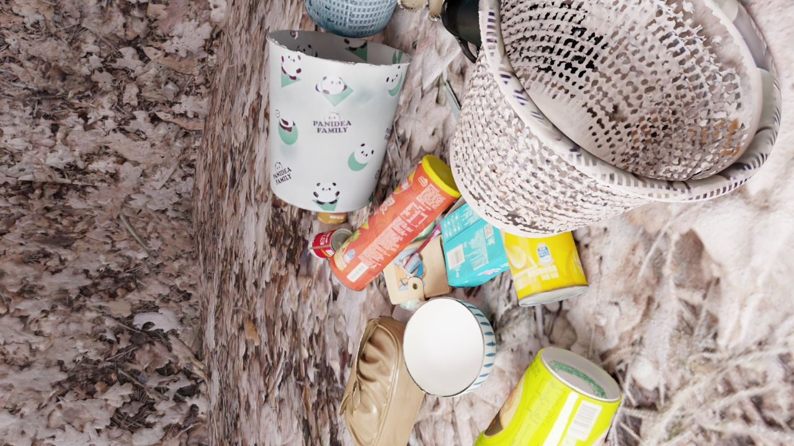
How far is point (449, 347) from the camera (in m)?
0.66
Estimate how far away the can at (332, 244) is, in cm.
112.9
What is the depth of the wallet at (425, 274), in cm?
81.2
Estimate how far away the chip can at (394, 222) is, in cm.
79.0
